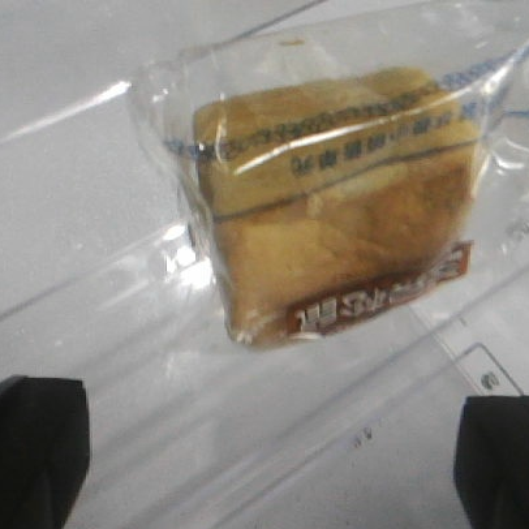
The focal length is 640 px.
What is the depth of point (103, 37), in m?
0.414
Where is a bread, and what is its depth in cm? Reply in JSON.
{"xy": [338, 181], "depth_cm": 16.1}
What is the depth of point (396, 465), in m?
0.311
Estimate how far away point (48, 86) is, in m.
0.395
